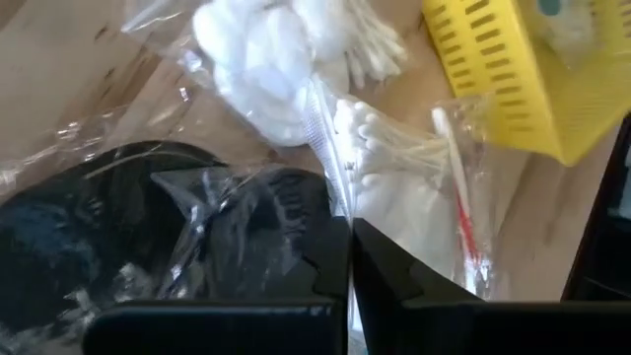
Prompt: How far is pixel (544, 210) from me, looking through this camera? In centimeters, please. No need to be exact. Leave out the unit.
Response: 24

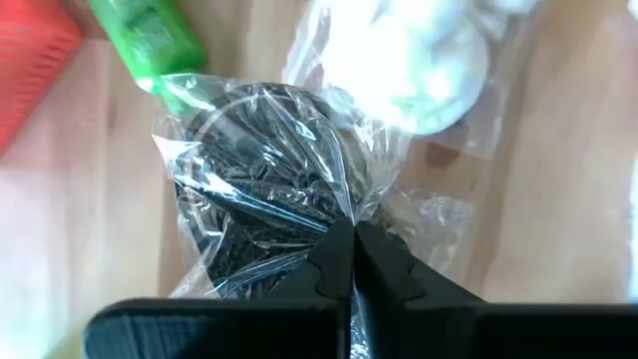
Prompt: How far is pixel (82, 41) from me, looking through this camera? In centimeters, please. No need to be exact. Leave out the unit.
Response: 19

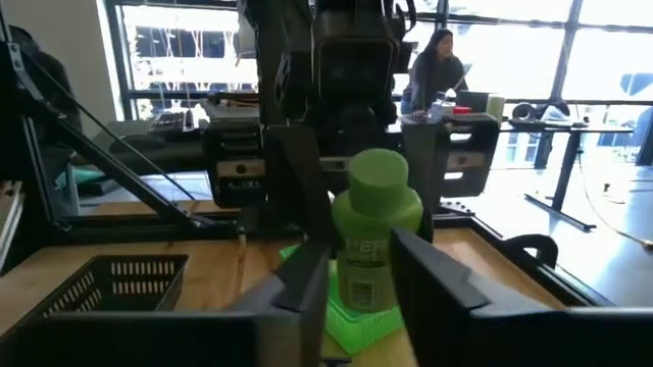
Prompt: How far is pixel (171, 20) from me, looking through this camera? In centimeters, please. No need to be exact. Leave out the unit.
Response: 292

